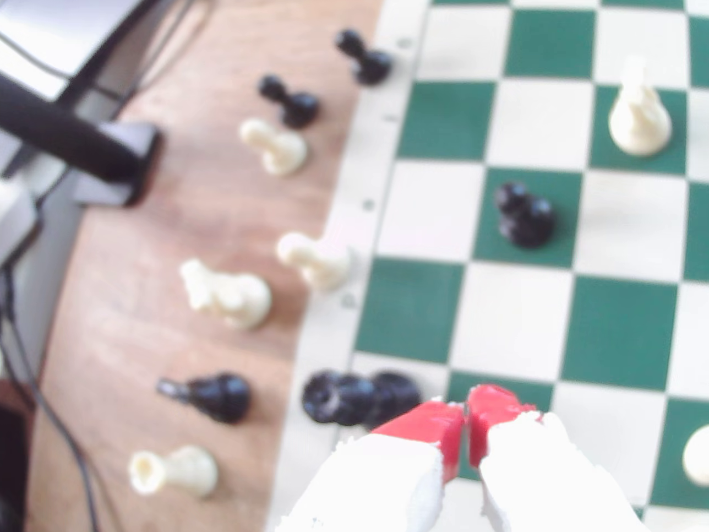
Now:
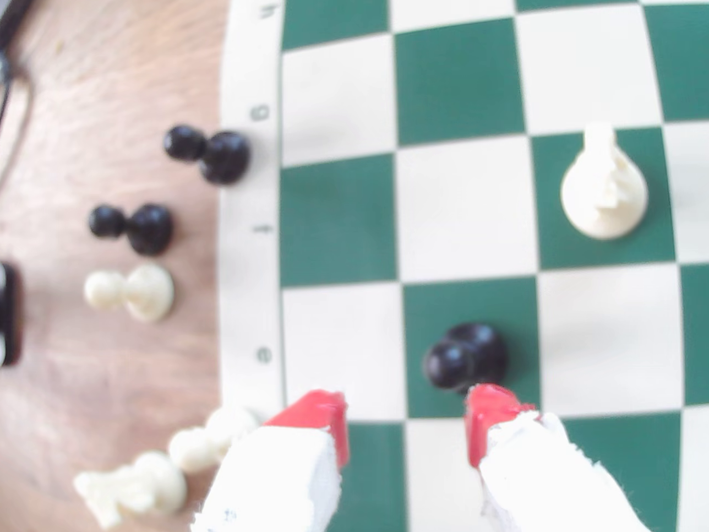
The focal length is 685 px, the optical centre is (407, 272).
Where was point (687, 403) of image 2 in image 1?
[684, 278]
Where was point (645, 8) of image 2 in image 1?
[689, 16]
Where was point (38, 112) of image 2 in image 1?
[214, 21]
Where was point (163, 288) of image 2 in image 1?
[299, 151]
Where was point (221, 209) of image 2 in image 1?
[360, 102]
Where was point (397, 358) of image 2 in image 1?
[471, 216]
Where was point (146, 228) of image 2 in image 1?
[297, 106]
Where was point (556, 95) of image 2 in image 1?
[618, 61]
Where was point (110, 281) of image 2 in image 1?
[264, 127]
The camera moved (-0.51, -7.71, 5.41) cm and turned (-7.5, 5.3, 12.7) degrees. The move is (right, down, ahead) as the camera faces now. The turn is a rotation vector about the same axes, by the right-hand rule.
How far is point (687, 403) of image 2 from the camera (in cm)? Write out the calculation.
Match in image 1: (684, 278)
Lens distortion: too large to triangulate
Depth by eye: about 15.9 cm
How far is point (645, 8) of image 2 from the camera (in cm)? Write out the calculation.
Match in image 1: (689, 16)
Lens distortion: too large to triangulate
Depth by eye: about 17.0 cm
